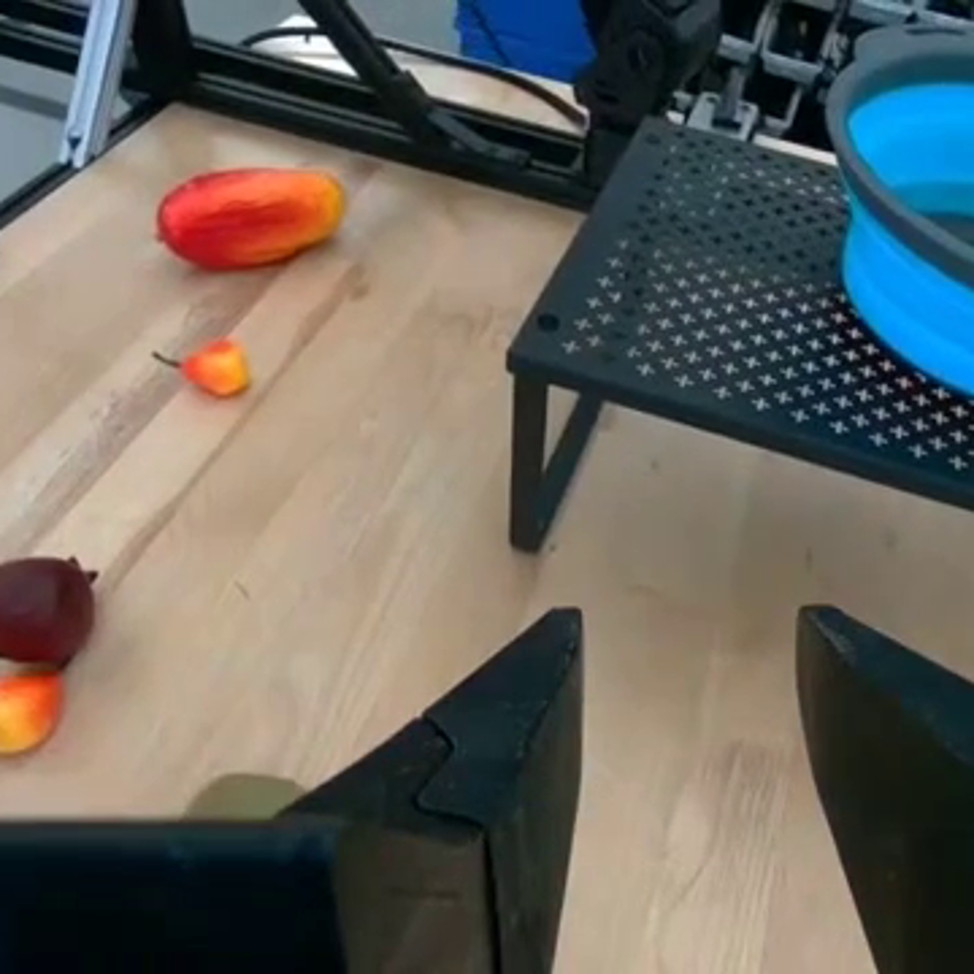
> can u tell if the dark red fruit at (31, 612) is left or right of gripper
left
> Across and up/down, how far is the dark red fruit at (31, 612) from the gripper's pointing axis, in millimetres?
left: 261, down: 125
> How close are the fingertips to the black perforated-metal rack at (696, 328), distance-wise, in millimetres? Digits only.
310
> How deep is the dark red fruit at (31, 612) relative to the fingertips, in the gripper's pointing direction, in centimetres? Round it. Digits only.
24
